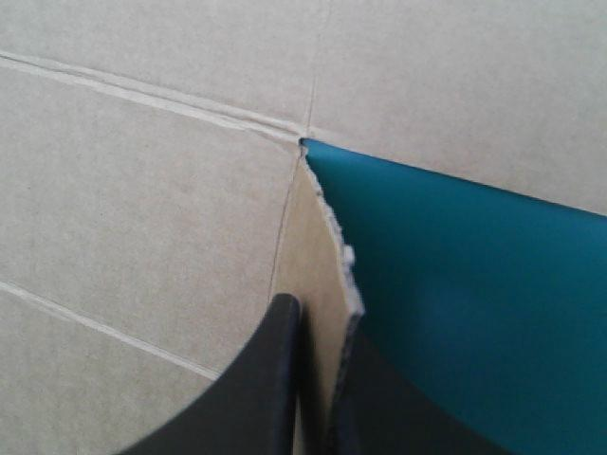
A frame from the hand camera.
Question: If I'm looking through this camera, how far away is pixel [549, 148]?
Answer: About 12.3 centimeters from the camera.

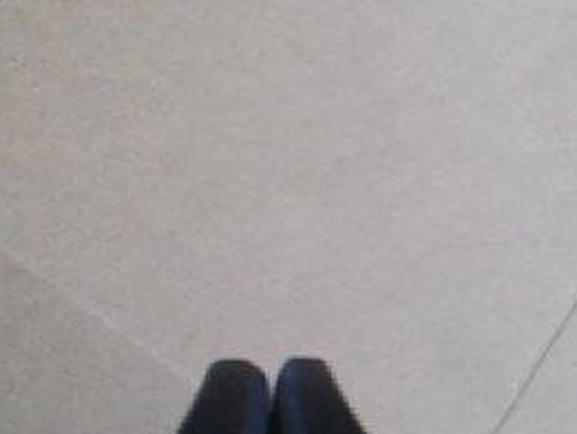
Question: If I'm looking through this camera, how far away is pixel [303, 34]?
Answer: About 32.8 centimeters from the camera.

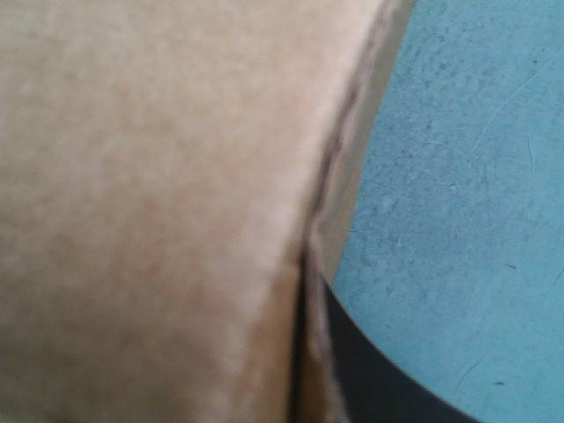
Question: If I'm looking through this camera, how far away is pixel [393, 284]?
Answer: About 22.4 centimeters from the camera.

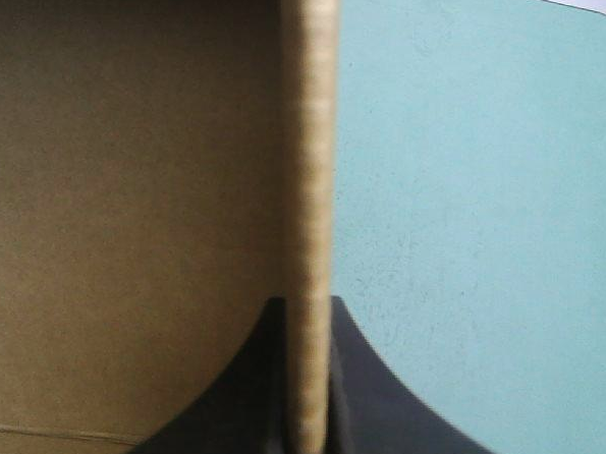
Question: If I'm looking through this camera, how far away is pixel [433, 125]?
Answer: About 50.0 centimeters from the camera.

